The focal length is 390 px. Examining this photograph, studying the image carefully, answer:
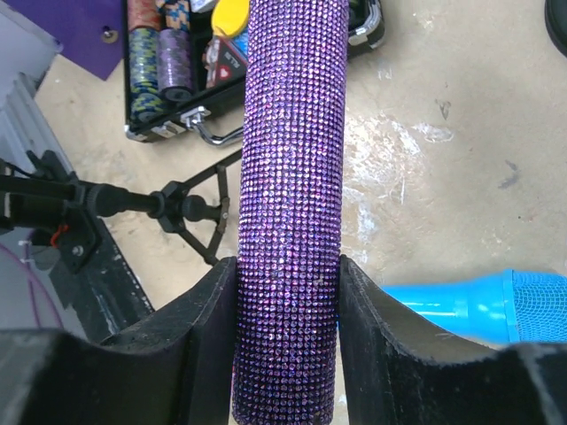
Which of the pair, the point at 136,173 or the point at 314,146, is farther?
the point at 136,173

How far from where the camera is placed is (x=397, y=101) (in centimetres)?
31.4

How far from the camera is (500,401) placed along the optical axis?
0.116ft

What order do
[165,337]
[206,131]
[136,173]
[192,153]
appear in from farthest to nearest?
[136,173] → [192,153] → [206,131] → [165,337]

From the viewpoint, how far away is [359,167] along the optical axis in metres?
0.325

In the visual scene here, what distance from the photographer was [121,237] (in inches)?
18.98

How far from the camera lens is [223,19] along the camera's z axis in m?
0.393

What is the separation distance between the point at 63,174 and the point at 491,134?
550 mm

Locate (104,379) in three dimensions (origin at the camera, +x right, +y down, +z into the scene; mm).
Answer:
(-20, 19, 43)

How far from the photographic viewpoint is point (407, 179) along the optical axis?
30.3 centimetres

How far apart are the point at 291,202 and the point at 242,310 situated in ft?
0.132

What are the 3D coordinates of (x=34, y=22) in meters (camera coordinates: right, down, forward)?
(-0.286, -0.219, 0.446)

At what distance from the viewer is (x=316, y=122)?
0.138 m

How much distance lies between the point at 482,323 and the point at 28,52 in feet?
2.538

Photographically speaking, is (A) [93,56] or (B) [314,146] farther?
(A) [93,56]

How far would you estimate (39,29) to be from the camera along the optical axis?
1.514ft

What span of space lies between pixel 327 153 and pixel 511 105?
8.03 inches

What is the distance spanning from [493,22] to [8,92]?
0.757 metres

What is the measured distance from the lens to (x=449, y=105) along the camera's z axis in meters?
0.292

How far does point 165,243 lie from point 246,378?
34.0cm

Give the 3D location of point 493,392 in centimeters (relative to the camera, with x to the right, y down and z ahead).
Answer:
(2.0, 1.8, 3.7)

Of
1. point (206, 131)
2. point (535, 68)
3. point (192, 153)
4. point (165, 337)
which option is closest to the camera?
point (165, 337)

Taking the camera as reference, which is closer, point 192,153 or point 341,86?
point 341,86
